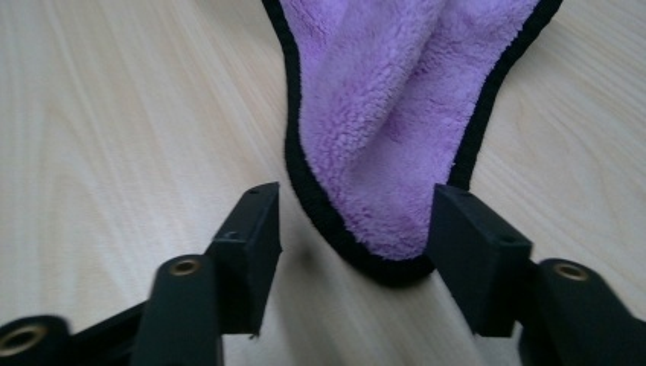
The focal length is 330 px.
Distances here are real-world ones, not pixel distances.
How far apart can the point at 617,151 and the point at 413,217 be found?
99 mm

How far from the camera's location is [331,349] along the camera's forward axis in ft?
0.329

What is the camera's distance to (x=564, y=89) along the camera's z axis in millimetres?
149

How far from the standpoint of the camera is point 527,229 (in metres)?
0.119

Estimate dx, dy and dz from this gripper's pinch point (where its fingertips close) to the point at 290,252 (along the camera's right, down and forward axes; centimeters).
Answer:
(-2.0, 1.8, 0.4)

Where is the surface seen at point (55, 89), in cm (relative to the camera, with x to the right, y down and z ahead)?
(-12.6, -4.4, 15.5)

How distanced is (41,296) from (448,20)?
7.52 inches

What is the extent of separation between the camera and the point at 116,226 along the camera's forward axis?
0.120 metres

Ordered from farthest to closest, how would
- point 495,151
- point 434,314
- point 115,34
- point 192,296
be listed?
1. point 115,34
2. point 495,151
3. point 434,314
4. point 192,296

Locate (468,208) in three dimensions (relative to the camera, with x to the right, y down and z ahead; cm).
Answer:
(3.3, 0.6, 7.5)

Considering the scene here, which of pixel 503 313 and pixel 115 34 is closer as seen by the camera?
pixel 503 313

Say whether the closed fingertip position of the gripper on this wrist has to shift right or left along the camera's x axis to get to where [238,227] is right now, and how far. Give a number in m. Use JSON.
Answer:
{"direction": "left", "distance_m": 0.027}

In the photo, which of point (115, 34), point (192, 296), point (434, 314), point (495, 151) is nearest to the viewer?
point (192, 296)

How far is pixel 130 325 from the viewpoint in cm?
6.1

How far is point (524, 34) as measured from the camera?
159 mm

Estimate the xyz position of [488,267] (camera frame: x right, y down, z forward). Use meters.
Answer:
(0.032, 0.016, 0.064)

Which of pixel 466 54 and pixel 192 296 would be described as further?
pixel 466 54

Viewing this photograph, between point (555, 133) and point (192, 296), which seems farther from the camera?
point (555, 133)

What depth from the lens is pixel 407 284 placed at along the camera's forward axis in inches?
3.86

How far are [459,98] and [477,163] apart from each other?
0.029 metres

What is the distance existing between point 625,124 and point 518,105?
4.4 centimetres

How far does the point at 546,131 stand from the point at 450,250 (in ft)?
0.309

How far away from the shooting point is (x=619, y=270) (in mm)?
111

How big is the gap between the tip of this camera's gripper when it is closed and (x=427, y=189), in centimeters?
2.6

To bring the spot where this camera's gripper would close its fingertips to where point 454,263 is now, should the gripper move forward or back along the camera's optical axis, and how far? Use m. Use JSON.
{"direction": "back", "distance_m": 0.037}

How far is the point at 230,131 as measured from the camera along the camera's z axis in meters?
0.139

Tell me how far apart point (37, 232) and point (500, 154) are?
178 mm
